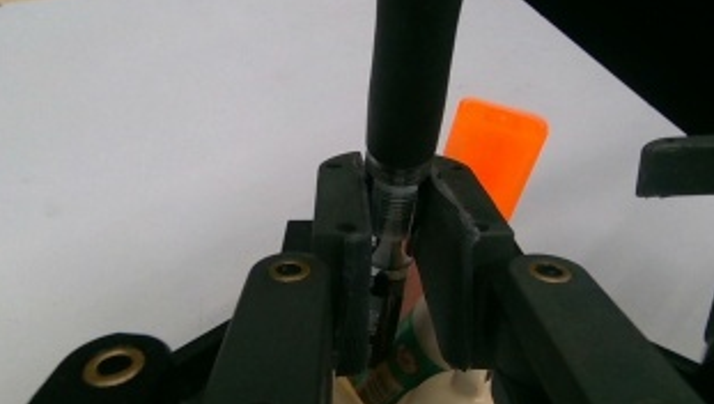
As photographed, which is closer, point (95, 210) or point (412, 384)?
point (412, 384)

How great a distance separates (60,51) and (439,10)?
26.5 cm

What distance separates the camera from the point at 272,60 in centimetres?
30.9

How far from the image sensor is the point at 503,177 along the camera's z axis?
13.4 centimetres

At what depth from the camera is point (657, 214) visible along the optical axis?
325 mm

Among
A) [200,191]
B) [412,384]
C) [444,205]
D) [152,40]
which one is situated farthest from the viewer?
[152,40]

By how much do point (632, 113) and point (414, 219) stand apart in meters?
0.363

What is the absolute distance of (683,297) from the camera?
0.287 m

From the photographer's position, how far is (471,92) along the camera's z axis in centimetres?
34.9

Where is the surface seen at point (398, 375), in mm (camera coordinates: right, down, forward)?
(10, 43, 125)

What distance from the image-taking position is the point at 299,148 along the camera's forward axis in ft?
0.901

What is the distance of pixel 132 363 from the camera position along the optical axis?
0.193 feet

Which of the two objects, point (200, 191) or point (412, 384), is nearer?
point (412, 384)

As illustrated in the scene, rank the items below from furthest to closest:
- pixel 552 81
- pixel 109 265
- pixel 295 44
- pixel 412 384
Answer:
1. pixel 552 81
2. pixel 295 44
3. pixel 109 265
4. pixel 412 384

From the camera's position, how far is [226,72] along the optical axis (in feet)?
0.961

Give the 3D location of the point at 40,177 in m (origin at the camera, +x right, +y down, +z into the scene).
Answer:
(-0.142, -0.011, 0.221)

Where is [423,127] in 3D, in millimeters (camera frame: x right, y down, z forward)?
(12, -13, 87)

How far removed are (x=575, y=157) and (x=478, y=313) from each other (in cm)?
28.9

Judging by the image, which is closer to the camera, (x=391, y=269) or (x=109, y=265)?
(x=391, y=269)

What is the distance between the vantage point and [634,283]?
0.284m

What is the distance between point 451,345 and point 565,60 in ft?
1.265

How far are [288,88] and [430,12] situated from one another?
23.7 cm

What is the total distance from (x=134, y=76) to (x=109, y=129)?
4.0cm
